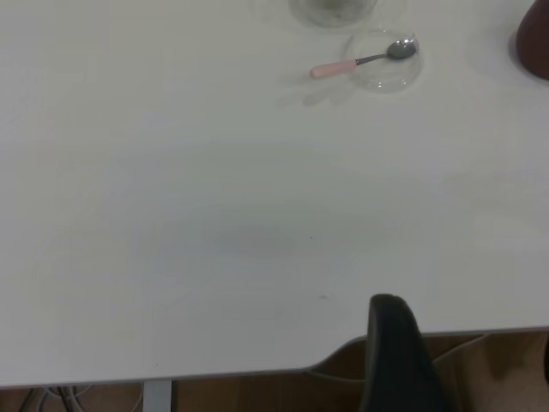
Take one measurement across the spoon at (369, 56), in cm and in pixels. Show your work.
Physical span ≈ 12.3 cm
Edge pixels: (310, 71), (415, 46)
Span in pixels = sqrt((415 - 310)^2 + (71 - 46)^2) = 108 px
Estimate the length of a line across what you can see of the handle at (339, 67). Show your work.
Physical span ≈ 5.3 cm
Edge pixels: (310, 74), (356, 63)
Span in pixels = sqrt((356 - 310)^2 + (74 - 63)^2) = 47 px
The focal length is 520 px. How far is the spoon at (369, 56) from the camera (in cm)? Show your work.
Distance = focal length * physical span / span in pixels = 520 * 12.3 / 108 = 59.2 cm
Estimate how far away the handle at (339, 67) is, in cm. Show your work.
Distance = focal length * physical span / span in pixels = 520 * 5.3 / 47 = 58.6 cm
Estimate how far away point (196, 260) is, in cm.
48.7
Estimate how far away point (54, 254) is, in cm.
48.7
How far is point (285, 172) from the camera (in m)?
0.530
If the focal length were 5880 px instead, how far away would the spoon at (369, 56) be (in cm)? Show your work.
Distance = focal length * physical span / span in pixels = 5880 * 12.3 / 108 = 669.7 cm
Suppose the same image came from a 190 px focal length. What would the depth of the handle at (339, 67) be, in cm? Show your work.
Distance = focal length * physical span / span in pixels = 190 * 5.3 / 47 = 21.4 cm
